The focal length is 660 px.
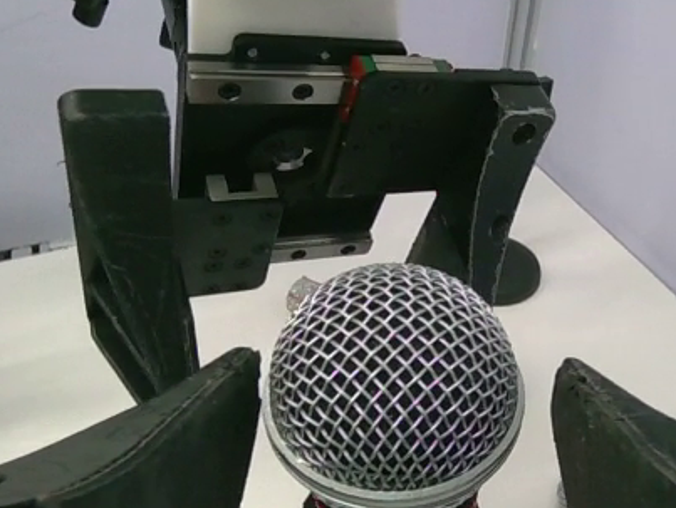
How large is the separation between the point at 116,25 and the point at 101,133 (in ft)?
2.137

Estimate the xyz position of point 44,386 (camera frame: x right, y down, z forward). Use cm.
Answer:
(-26.2, 12.0, 61.5)

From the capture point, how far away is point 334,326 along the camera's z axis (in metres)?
0.123

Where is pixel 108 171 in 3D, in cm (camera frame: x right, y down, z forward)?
(-5.2, -1.9, 15.7)

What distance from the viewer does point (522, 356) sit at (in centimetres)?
61.9

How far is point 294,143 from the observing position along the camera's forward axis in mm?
199

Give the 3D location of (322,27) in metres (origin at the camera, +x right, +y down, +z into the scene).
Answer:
(-0.003, -0.059, 0.175)

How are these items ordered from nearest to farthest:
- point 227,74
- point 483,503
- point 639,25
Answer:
point 227,74
point 483,503
point 639,25

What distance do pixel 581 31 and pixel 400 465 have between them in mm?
787

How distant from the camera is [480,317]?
122 mm

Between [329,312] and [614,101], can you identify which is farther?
[614,101]

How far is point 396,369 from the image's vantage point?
0.117 meters

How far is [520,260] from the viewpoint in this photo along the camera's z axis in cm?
71.1

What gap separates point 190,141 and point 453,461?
11.6 cm

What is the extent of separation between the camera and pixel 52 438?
570 millimetres

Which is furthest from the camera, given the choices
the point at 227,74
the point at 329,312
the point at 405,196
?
the point at 405,196

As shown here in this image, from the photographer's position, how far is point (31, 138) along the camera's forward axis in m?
0.782

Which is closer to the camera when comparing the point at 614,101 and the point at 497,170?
the point at 497,170

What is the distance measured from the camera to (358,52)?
18.3 centimetres

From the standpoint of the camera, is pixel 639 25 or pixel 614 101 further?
pixel 614 101

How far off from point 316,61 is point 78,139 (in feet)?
0.213

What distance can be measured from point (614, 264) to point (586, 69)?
0.800 feet

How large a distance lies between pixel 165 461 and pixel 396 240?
680mm
